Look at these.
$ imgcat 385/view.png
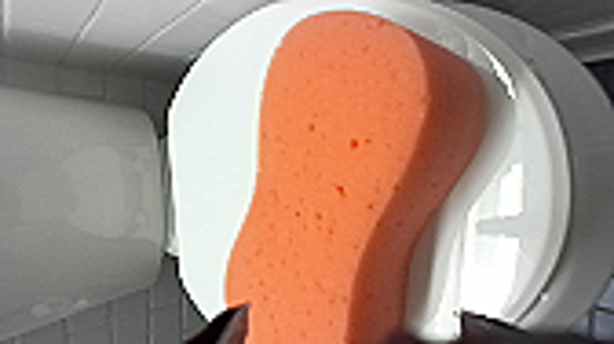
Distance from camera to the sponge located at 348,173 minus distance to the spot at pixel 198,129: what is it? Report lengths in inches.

-10 inches

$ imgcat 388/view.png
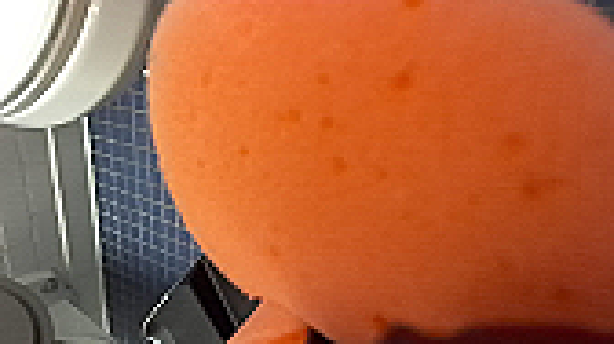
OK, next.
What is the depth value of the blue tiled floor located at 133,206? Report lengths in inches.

38 inches

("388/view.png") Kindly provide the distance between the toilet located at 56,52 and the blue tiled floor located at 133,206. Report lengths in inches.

30 inches

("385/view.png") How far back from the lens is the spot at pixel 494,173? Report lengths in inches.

7 inches

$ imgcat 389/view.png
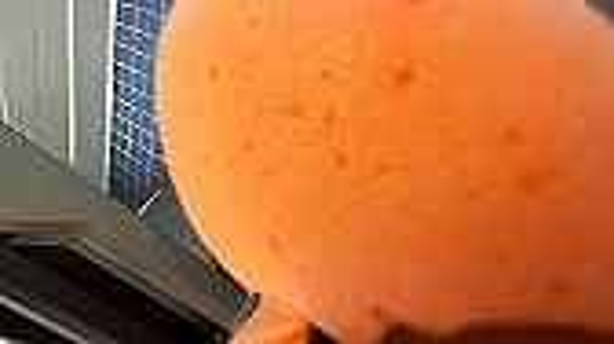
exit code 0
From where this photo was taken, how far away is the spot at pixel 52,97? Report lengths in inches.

33 inches

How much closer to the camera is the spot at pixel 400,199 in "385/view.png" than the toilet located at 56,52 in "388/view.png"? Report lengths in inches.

5 inches

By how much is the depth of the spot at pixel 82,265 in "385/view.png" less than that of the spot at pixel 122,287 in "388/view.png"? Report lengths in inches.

24 inches

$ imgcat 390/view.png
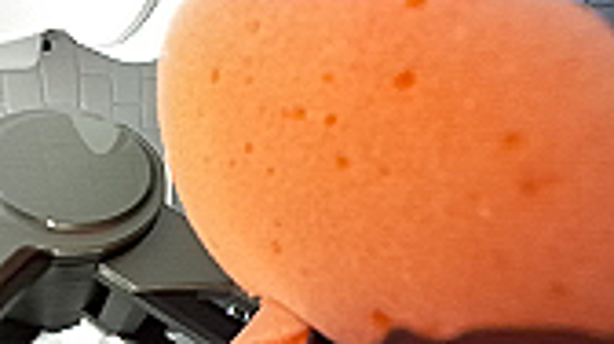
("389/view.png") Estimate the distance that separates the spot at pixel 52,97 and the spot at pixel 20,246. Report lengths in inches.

33 inches

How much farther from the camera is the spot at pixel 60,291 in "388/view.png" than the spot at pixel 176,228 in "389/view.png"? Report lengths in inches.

21 inches

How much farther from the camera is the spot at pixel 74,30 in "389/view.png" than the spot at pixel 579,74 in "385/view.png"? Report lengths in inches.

25 inches

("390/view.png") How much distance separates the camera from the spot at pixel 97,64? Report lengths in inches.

33 inches

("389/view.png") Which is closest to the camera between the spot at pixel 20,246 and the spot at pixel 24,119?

the spot at pixel 20,246

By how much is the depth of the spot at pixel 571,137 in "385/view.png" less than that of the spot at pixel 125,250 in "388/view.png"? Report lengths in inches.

35 inches

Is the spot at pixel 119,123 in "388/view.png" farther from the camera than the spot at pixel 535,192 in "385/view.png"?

yes

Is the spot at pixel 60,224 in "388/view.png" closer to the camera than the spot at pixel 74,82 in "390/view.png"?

no

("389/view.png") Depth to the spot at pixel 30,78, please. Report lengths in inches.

31 inches

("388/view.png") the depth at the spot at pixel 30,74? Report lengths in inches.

12 inches

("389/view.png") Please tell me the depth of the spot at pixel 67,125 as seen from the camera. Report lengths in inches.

36 inches

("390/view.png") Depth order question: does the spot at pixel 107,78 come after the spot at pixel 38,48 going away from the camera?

yes

